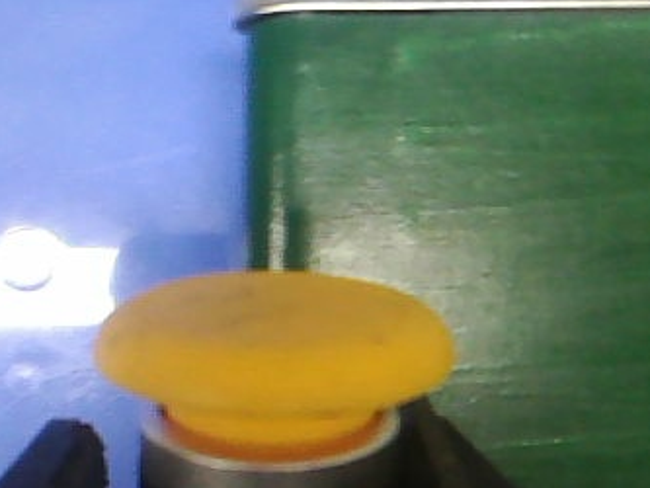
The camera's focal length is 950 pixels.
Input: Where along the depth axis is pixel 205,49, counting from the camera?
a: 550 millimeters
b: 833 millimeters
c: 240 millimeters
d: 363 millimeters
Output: c
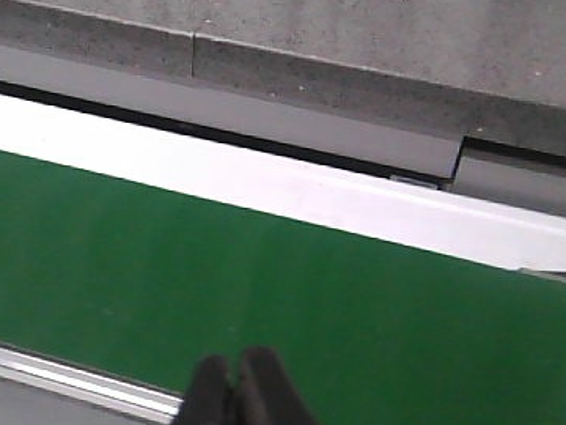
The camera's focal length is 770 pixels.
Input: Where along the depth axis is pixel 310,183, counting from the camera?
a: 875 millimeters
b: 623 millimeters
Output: b
